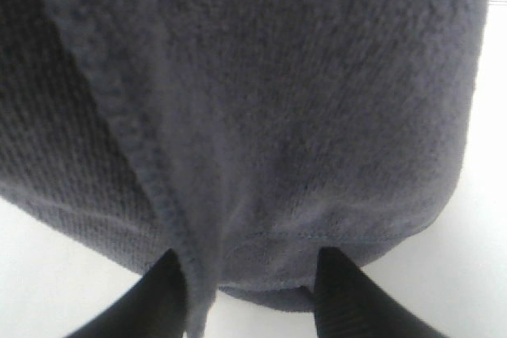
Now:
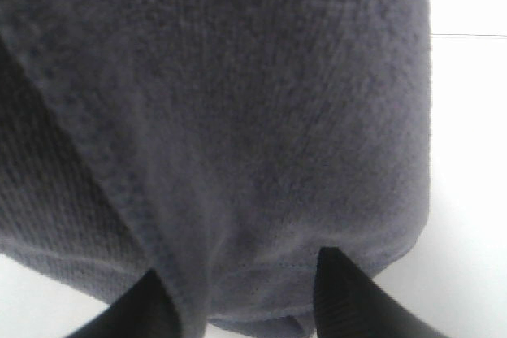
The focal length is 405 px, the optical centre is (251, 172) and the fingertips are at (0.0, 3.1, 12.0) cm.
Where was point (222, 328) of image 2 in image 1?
[234, 297]
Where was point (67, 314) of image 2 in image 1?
[79, 273]
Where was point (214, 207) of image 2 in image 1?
[235, 169]
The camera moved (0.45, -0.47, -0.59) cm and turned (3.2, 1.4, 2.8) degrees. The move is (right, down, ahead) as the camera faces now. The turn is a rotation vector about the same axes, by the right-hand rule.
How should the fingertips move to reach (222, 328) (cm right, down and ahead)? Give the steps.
Match in image 1: (234, 297)
Lens distortion: small
Corrected for the turn = (234, 297) rotated by (-3.2, -1.4, -2.8) degrees = (230, 323)
Shift in x = 230 - 222 = 8 px, too small to triangulate
Depth: about 20.3 cm
Right of the camera = (x - centre x) * depth / focal length = (222 - 251) * 20.3 / 405 = -1.5 cm
Down from the camera = (y - centre y) * depth / focal length = (328 - 172) * 20.3 / 405 = 7.8 cm
Offset = (right, down, depth) - fingertips = (-1.5, 7.8, 20.3) - (0.0, 3.1, 12.0) = (-1.5, 4.7, 8.3) cm
Between the fingers? no
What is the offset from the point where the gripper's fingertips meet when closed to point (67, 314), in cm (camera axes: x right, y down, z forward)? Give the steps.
Match in image 1: (79, 273)
Lens distortion: small
Corrected for the turn = (79, 273) rotated by (-3.2, -1.4, -2.8) degrees = (70, 307)
Shift in y = 307 - 314 = -7 px, too small to triangulate
Depth: about 21.8 cm
Right of the camera: about -9.8 cm
Down from the camera: about 7.5 cm
Offset = (right, down, depth) - fingertips = (-9.8, 7.5, 21.8) - (0.0, 3.1, 12.0) = (-9.8, 4.4, 9.8) cm
Between the fingers? no
